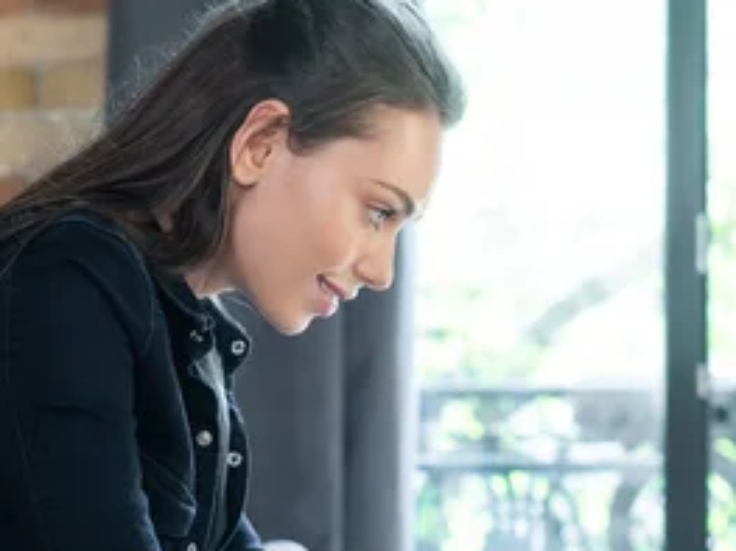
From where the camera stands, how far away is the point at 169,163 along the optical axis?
148 cm

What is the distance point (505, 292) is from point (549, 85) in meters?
0.39

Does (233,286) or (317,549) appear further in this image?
(317,549)

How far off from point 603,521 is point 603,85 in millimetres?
853

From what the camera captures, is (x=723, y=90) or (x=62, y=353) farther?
(x=723, y=90)

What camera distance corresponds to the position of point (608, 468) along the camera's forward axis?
3.86m

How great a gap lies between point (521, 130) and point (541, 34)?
0.18 m

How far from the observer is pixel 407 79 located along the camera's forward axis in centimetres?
150

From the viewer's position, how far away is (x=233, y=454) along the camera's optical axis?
1583mm

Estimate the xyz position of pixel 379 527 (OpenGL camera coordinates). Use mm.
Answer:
(18, -410, -3265)

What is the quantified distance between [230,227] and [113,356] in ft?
0.70

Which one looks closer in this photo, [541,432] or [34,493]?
[34,493]

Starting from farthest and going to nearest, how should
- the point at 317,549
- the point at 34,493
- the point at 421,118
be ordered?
the point at 317,549 > the point at 421,118 > the point at 34,493

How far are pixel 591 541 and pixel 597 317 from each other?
1.53 ft

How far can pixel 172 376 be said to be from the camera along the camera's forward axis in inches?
54.6

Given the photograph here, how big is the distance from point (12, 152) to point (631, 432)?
1.27 meters

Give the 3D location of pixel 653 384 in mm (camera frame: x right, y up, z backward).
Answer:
(526, -201, -3688)

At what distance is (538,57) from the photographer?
3.67 m

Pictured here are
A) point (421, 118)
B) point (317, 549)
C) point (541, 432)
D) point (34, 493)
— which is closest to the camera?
point (34, 493)

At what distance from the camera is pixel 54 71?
137 inches

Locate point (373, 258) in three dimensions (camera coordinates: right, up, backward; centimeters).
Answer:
(0, 1, -153)

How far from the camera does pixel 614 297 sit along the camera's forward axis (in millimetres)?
3684

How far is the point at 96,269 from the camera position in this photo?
1334 mm
